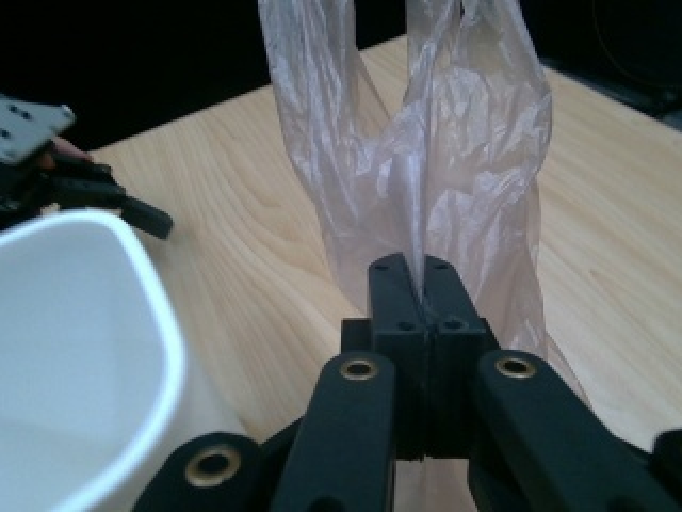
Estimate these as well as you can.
The spot at pixel (x=644, y=235) is at a depth of 0.327 m.
From the viewpoint of this photo, the spot at pixel (x=195, y=116) is 0.554 m away.
From the lens, the spot at pixel (x=154, y=133) is about 0.541 m away.
